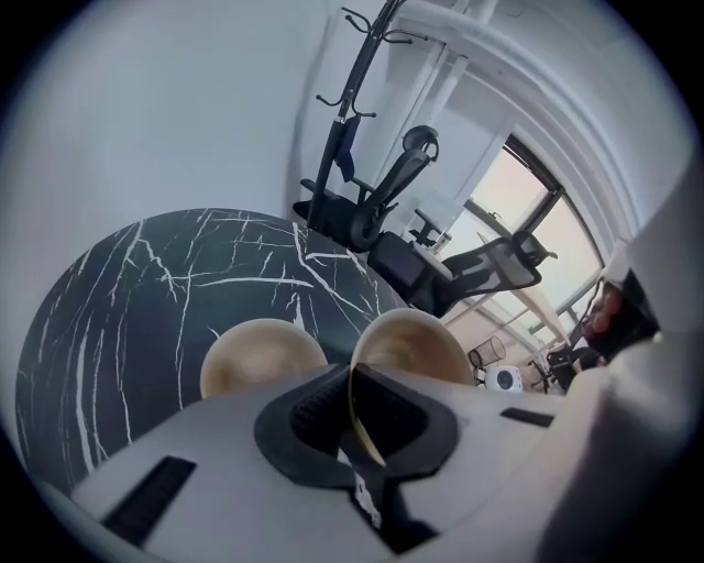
Query: The point at (440,245) vs the point at (436,348): is the first one nearer the camera?
Result: no
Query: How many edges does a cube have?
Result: Twelve edges
Query: Guess how far the tan bowl @ (409,342) is from the lens. Measure in cm. Reply in plain English.
Result: The distance between the lens and the tan bowl @ (409,342) is 14.3 centimetres.
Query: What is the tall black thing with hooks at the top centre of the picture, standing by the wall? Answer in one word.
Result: Coatrack
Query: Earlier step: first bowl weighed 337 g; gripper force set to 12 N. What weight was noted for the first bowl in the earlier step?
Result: 337 g
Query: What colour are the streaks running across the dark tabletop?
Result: White
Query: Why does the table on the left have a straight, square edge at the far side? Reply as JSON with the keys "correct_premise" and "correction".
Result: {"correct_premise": false, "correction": "The far edge of the table is curved, not straight and square."}
